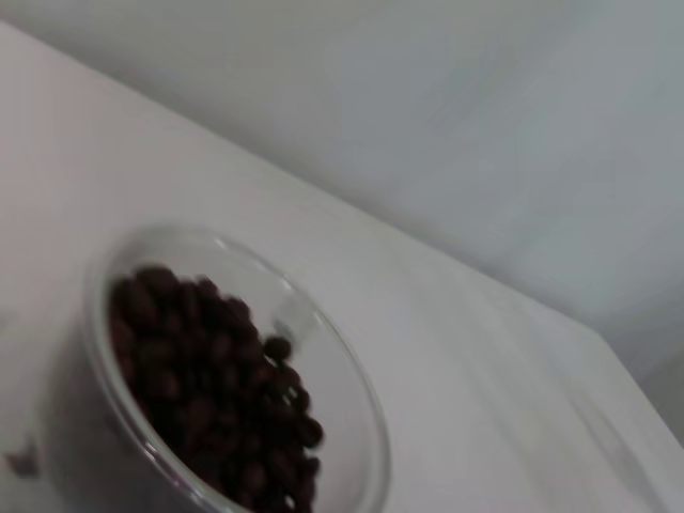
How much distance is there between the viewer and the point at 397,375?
38.4 centimetres

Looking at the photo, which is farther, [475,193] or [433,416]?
[475,193]

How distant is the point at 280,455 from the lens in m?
0.183

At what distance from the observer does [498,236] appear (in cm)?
63.8

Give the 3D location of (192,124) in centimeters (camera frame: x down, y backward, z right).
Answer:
(-8.4, -40.8, -8.9)

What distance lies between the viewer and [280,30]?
1.285 ft

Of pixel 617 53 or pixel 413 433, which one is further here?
pixel 617 53

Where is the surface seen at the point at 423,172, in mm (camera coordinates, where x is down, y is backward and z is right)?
(-71, -532, 73)

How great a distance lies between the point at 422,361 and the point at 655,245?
1.493 feet

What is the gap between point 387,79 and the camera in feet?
1.465

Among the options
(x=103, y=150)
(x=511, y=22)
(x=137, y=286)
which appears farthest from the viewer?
(x=511, y=22)

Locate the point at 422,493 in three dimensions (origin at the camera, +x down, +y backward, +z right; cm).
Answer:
(11.5, -32.2, 4.3)

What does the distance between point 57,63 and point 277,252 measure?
151 millimetres

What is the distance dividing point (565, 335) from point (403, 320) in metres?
0.375

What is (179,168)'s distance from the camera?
1.174 ft

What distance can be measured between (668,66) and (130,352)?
1.685 feet

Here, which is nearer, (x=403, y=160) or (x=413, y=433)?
(x=413, y=433)

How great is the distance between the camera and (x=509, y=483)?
39.7 centimetres

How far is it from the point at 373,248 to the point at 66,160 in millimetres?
249

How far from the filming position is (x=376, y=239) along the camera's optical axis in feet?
1.660

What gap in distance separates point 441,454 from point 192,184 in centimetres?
20.2

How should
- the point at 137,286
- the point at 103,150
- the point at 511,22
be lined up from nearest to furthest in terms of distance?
the point at 137,286
the point at 103,150
the point at 511,22

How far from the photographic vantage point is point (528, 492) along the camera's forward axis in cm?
40.8
